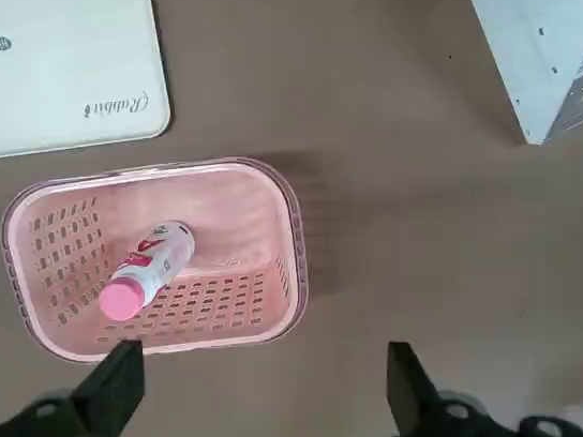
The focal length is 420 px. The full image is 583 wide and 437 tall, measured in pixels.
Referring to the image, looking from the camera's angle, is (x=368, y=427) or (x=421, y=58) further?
(x=368, y=427)

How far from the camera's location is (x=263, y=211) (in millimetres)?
581

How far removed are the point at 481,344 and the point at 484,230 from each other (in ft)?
0.601

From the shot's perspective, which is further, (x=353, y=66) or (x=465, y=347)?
(x=465, y=347)

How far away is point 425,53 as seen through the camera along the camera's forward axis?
54.3 cm

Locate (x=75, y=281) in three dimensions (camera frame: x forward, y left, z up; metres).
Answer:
(0.500, 0.261, -0.076)

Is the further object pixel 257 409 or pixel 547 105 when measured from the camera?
pixel 257 409

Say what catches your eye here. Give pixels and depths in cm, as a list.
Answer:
- bottle (144, 269): 42.6 cm

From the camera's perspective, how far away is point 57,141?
554 mm

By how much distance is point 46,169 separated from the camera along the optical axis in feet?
1.848

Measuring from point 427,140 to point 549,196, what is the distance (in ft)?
0.655

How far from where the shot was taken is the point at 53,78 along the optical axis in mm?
534

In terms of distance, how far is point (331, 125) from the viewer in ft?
1.841

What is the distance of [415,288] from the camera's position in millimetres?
619

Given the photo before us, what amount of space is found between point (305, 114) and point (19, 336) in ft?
1.757

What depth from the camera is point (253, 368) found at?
64.2cm

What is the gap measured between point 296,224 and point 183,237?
0.202 meters

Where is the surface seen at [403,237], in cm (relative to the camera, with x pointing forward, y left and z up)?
(60.0, -16.1, -2.7)
